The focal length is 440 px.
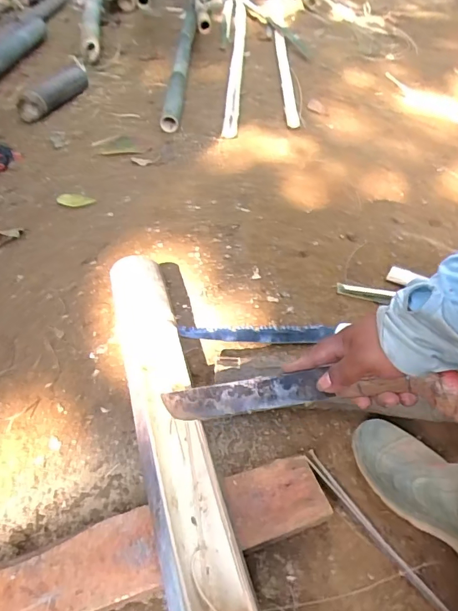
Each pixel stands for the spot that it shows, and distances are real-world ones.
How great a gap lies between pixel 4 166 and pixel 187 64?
893 mm

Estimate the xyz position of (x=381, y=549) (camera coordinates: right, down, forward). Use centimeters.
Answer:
(18.2, 29.2, 52.3)

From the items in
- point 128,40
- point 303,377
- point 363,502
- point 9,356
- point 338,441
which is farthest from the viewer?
point 128,40

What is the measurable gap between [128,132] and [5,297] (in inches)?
31.09

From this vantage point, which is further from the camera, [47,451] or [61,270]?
[61,270]

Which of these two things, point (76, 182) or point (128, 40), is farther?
point (128, 40)

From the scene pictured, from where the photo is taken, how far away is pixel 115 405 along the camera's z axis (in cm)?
64.3

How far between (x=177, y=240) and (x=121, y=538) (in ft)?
2.01

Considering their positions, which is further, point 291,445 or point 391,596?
point 291,445

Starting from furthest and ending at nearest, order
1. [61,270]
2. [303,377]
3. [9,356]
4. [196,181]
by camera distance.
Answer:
[196,181], [61,270], [9,356], [303,377]

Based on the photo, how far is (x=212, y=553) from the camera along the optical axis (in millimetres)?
470

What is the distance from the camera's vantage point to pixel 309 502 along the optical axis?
0.52 m

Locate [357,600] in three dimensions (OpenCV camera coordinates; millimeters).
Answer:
(143, 329, 486)

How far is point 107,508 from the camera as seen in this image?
54.2 centimetres

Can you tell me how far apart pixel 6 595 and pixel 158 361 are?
0.30 metres

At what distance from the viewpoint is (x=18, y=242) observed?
0.94m

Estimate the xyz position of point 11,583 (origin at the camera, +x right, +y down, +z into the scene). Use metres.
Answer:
(-0.228, 0.292, 0.458)

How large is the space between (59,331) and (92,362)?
97 millimetres

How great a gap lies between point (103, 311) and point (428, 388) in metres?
0.57

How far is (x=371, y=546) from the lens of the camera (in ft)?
1.72

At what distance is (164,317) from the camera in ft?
2.06

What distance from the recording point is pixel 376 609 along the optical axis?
1.580 ft

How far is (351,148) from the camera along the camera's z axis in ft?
4.48
